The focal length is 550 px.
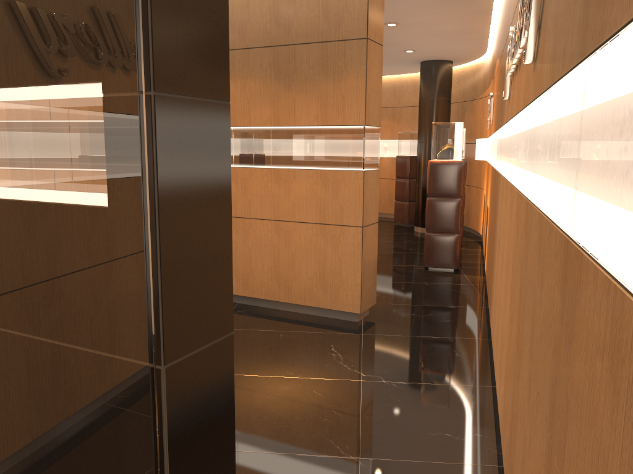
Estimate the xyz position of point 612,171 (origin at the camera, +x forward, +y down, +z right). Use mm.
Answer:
(931, -111, 503)

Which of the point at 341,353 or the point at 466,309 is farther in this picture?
the point at 466,309

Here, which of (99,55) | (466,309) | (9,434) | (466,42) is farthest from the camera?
(466,42)

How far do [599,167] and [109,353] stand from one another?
4.35 feet

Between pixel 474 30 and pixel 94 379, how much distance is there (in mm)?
7617

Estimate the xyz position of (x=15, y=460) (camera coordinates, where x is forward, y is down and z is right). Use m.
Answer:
(1.25, 0.51, -0.69)

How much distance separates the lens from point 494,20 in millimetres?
7323

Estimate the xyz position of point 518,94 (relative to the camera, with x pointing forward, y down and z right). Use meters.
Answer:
(3.04, -0.79, 1.12)

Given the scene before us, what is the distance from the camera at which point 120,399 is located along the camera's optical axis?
163 centimetres

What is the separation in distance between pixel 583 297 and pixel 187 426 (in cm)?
141

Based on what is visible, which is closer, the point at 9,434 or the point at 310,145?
the point at 9,434

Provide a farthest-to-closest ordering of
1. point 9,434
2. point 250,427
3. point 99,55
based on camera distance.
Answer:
point 250,427, point 99,55, point 9,434

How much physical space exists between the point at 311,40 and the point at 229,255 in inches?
137

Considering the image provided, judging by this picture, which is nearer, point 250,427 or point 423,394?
point 250,427

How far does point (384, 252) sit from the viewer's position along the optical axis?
8.78 metres

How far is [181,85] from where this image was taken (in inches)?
69.5

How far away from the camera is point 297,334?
4904 millimetres

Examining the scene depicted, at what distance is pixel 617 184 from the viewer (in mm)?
892

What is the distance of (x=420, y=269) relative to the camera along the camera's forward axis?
7591 mm

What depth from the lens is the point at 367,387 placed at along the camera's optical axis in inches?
151

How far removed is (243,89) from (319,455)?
3.67 metres

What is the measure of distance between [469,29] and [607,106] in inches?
292

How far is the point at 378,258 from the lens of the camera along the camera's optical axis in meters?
8.28
